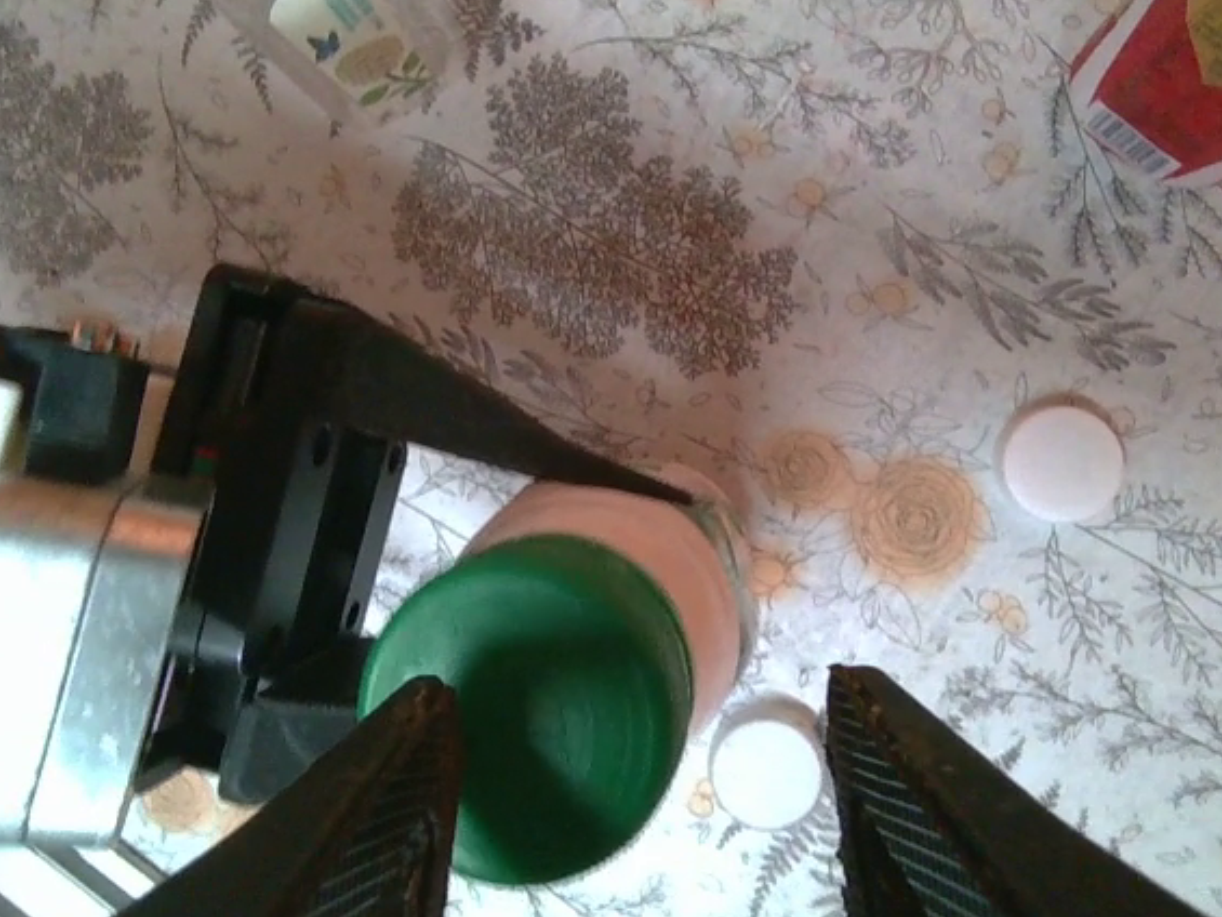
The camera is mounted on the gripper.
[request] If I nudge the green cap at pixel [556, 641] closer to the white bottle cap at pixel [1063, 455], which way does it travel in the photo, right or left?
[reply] Right
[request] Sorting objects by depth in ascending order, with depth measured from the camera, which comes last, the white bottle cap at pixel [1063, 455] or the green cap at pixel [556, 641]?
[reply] The white bottle cap
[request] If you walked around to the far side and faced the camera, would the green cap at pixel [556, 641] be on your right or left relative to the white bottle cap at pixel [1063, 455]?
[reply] Right
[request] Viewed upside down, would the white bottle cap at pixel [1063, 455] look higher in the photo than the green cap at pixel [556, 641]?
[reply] No
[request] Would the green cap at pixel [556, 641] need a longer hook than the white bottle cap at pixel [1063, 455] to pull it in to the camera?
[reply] No
